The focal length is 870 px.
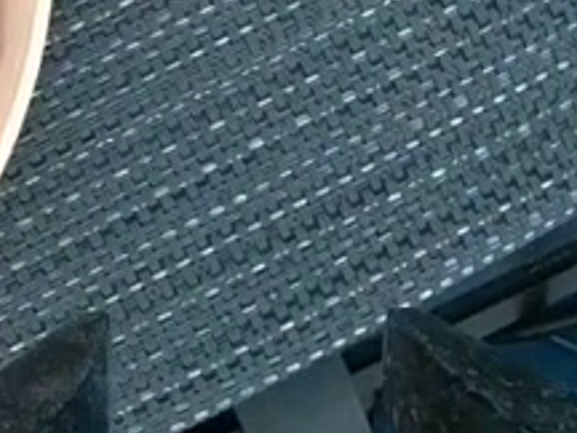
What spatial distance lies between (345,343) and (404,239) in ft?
0.087

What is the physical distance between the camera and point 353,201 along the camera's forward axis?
19.1 cm

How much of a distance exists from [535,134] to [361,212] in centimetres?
4.4

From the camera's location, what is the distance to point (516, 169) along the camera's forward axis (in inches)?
7.95

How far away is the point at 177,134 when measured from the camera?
0.175 m

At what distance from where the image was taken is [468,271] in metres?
0.202

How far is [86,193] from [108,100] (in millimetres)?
19

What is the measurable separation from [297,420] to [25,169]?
8.6cm

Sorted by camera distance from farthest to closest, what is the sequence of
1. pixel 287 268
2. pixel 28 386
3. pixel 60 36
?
1. pixel 287 268
2. pixel 60 36
3. pixel 28 386

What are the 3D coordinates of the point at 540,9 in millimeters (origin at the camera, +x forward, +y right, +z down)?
(196, 54, -45)

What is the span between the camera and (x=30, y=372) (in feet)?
0.271

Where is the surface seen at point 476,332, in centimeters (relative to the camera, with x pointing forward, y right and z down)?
(22.3, 4.6, 2.9)

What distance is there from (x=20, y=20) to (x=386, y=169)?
85mm

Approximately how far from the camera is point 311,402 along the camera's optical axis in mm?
202

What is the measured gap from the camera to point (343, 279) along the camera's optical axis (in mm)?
193

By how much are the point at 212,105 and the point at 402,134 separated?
4.3 cm

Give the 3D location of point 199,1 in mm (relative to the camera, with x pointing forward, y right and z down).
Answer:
(171, -18, -43)

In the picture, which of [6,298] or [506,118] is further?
[506,118]

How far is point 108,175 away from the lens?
17.3 cm

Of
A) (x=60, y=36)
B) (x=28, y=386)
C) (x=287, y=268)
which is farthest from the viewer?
(x=287, y=268)

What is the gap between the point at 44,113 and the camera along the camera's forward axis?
0.549 ft

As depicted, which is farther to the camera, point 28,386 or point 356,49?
point 356,49

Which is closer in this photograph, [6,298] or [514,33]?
[6,298]
